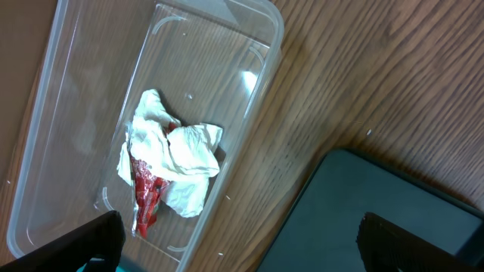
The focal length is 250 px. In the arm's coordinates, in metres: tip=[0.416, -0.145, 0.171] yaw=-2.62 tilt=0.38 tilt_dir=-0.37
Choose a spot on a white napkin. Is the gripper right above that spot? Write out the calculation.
White napkin: pixel (182, 162)
Where the gripper would land: (281, 146)
Gap right in the picture ~ -0.100 m
Gap up in the picture ~ -0.017 m
Picture right, in the arm's axes = (cos(yaw), sin(yaw)) = (cos(-2.62), sin(-2.62)) = (-0.867, -0.498)
Picture up, in the arm's axes = (-sin(yaw), cos(yaw)) = (0.498, -0.867)
Move = gap right * picture right + gap up * picture up = -0.100 * (-0.867, -0.498) + (-0.017) * (0.498, -0.867) = (0.078, 0.065) m
Goal = tip + move = (0.416, -0.145) + (0.078, 0.065) = (0.494, -0.080) m
Length of the move = sqrt(0.078**2 + 0.065**2) = 0.102 m
Lined up (within 0.02 m)? 0.102 >= 0.02, so no
